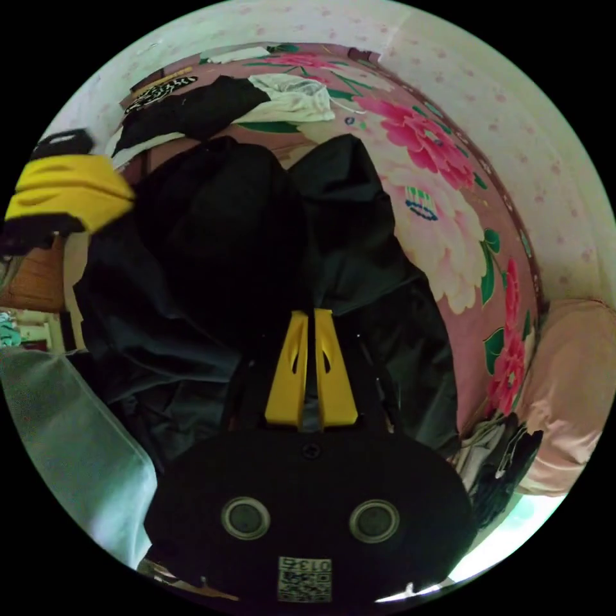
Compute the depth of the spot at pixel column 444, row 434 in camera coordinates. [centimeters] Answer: 27.3 cm
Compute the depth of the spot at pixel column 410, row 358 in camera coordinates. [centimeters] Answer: 26.5 cm
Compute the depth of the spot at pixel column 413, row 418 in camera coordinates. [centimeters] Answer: 26.1 cm
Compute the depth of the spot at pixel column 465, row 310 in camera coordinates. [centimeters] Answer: 33.8 cm
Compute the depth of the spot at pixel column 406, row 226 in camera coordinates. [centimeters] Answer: 31.3 cm
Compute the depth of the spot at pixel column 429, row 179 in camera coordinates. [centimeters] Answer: 35.1 cm
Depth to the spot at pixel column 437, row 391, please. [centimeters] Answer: 26.4 cm
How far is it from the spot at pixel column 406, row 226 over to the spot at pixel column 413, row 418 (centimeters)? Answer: 37.4 cm
